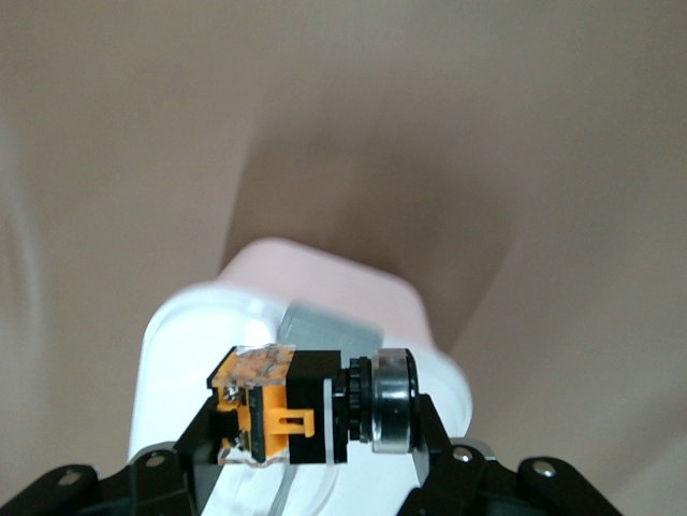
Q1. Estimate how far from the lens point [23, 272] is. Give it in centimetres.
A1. Maybe 44.8 centimetres.

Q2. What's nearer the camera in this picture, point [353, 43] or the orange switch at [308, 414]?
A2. Closer: the orange switch at [308, 414]

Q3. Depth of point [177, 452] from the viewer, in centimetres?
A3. Close to 11.6 centimetres.

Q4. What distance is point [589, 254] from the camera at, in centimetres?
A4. Maybe 38.3 centimetres.

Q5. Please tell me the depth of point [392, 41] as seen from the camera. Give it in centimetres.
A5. 31.5 centimetres from the camera.

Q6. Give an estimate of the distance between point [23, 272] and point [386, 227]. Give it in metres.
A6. Best guess: 0.397 metres.

